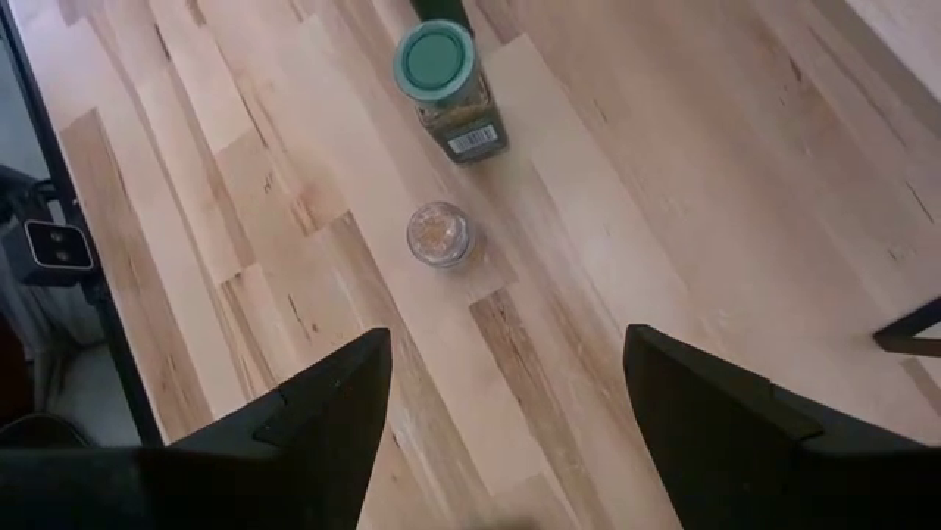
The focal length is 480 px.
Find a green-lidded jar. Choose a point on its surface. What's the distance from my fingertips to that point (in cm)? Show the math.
Where the fingertips would meet: pixel (513, 347), depth: about 10.9 cm
Green-lidded jar: pixel (438, 74), depth: about 24.5 cm
Forward = object depth - fingertip depth = 24.5 - 10.9 = 13.6 cm
Right of the fingertips: about -2.5 cm
Down from the fingertips: about -11.6 cm
Straight-line distance = sqrt(forward^2 + right^2 + down^2) = sqrt(13.6^2 + (-2.5)^2 + (-11.6)^2) = 18.0 cm
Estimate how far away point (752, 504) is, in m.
0.07
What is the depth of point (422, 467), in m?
0.34
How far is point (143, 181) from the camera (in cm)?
41.7
